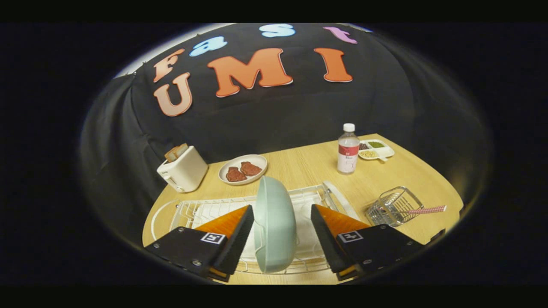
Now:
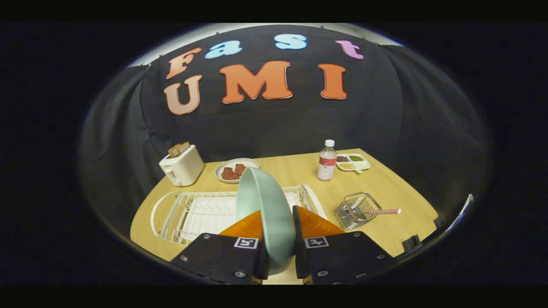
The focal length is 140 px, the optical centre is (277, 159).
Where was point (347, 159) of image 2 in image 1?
[367, 146]
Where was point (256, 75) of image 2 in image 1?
[248, 65]
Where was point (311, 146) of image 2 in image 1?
[325, 134]
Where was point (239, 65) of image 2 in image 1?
[227, 57]
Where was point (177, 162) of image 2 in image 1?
[175, 167]
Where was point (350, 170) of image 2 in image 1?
[373, 159]
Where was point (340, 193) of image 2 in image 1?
[367, 187]
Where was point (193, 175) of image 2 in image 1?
[195, 179]
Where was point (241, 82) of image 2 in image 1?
[233, 73]
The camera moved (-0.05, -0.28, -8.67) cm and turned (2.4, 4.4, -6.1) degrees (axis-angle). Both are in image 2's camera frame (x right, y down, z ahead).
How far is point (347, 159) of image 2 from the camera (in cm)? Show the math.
Match in image 1: (367, 146)
Lens distortion: too large to triangulate
Depth ≈ 59.1 cm
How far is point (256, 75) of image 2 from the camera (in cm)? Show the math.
Match in image 1: (248, 65)
Lens distortion: too large to triangulate
Depth ≈ 56.1 cm
